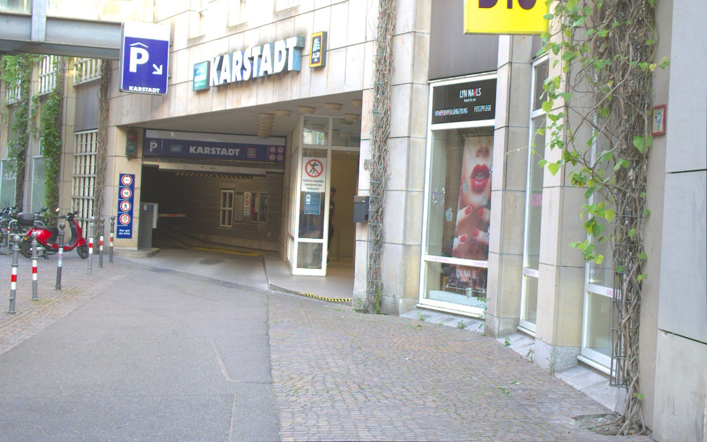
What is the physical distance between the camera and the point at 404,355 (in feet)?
42.9

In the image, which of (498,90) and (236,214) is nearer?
(498,90)

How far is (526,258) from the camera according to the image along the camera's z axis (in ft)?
48.6

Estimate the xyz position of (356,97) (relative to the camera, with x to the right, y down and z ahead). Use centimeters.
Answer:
(8, -187, 1993)

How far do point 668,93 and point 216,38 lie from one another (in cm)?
1765

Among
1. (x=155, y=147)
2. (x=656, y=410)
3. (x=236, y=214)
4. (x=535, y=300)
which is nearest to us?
(x=656, y=410)

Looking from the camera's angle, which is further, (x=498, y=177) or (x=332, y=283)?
(x=332, y=283)

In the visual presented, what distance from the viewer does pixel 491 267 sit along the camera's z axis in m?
16.2

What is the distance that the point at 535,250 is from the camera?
14.7 meters

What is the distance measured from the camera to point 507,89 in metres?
15.4

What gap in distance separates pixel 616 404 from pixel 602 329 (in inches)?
68.5

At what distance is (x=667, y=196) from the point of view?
866 centimetres

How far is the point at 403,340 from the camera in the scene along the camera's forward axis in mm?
14473

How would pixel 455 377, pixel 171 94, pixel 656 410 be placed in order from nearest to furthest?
pixel 656 410, pixel 455 377, pixel 171 94

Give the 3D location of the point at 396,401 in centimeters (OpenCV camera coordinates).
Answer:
(36, 146, 1001)

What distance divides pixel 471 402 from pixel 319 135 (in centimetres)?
1468

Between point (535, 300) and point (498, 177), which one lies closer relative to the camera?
point (535, 300)

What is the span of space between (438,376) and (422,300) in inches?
242

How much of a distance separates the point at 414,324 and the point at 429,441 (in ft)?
27.6

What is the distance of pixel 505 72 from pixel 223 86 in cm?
949

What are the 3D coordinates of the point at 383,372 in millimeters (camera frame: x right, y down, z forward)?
(298, 1431, 11633)

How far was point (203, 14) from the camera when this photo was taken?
26646 mm

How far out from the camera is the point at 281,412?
9.37m
